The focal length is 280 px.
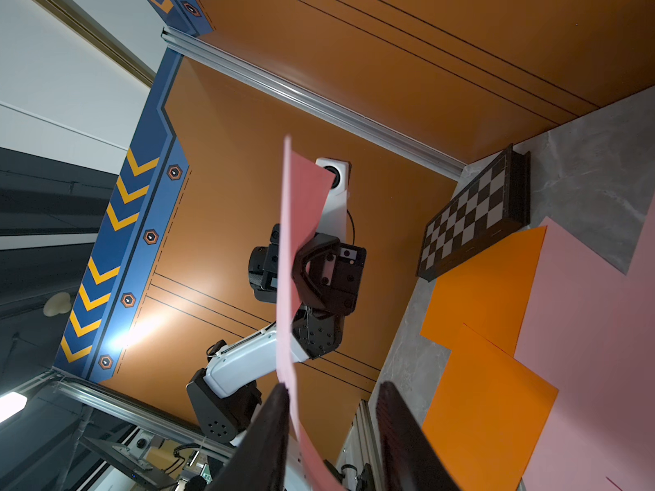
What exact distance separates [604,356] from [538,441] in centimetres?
11.2

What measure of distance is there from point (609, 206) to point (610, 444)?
237 millimetres

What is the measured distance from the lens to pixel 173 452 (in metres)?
0.89

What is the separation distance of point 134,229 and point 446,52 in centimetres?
92.1

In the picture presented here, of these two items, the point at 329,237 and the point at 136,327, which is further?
the point at 136,327

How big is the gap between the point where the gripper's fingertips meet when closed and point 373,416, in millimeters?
775

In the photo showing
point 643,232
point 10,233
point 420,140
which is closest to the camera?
point 643,232

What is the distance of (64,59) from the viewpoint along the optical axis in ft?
4.98

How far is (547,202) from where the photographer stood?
0.41 metres

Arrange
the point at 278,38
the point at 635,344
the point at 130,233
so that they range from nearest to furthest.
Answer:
the point at 635,344
the point at 278,38
the point at 130,233

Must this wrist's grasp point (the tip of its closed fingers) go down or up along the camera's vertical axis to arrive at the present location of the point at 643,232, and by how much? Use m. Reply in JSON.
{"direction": "up", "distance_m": 0.061}

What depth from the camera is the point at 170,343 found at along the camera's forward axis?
0.88m

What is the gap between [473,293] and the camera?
0.52 meters

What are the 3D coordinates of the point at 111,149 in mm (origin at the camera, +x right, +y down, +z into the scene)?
(-1553, -649, 2010)

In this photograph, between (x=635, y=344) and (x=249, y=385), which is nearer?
(x=635, y=344)

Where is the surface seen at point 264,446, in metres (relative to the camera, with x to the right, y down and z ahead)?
(-0.015, 0.046, 0.068)

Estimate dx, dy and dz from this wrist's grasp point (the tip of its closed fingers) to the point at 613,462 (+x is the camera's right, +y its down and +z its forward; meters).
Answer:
(0.242, 0.125, 0.137)

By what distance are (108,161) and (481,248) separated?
8.133ft

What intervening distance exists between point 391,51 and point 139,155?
77.0 centimetres

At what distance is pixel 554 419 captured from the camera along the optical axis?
0.956 ft

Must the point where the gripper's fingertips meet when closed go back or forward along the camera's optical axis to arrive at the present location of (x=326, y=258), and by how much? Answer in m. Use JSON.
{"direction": "forward", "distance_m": 0.179}

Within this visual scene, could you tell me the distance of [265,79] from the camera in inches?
31.49

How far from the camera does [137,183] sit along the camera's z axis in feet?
2.77

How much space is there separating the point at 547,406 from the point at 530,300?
0.13 metres

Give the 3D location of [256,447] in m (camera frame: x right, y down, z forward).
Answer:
(-0.017, 0.045, 0.068)

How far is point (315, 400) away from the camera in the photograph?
2.911 ft

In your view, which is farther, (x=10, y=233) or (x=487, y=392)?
(x=10, y=233)
